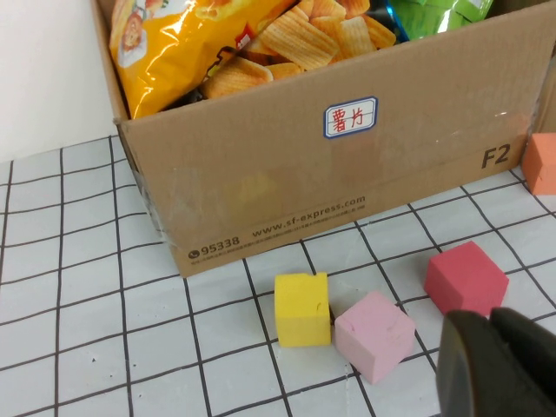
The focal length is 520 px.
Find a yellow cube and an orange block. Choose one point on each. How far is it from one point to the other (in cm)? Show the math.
Yellow cube: at (301, 312), depth ≈ 34.1 cm
Orange block: at (539, 161), depth ≈ 42.0 cm
Offset across the image ≈ 22.0 cm
Depth offset = 42.0 - 34.1 = 7.9 cm
Total distance = sqrt(offset across the image^2 + depth offset^2) = sqrt(22.0^2 + 7.9^2) = 23.4 cm
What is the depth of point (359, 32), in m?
0.366
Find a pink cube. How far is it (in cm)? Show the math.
Pixel: (375, 338)
Edge pixels: (348, 360), (400, 309)
Apparent span = sqrt((400 - 348)^2 + (360 - 309)^2) = 73 px
True span ≈ 4.9 cm
Distance = focal length * true span / apparent span = 520 * 4.9 / 73 = 34.9 cm
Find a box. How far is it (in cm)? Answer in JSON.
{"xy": [248, 173], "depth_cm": 35.5}
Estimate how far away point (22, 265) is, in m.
0.445
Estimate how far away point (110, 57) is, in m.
0.371
